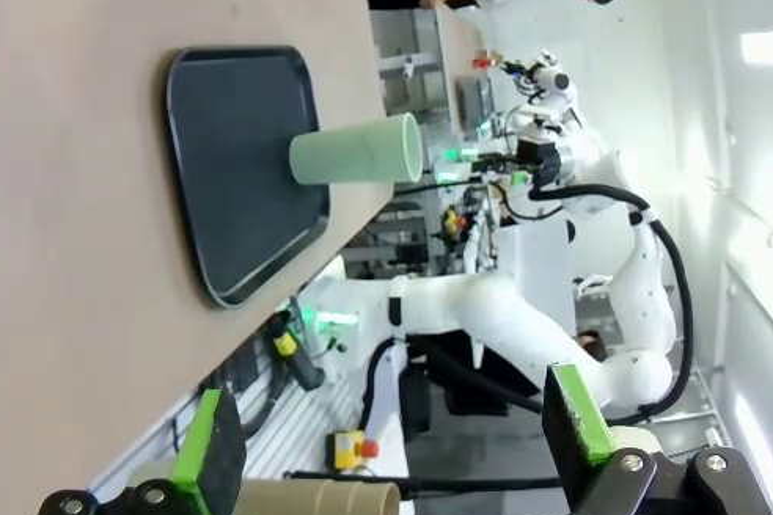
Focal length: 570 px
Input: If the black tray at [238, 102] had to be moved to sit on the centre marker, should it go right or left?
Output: right
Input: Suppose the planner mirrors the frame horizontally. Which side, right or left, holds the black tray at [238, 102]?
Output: right
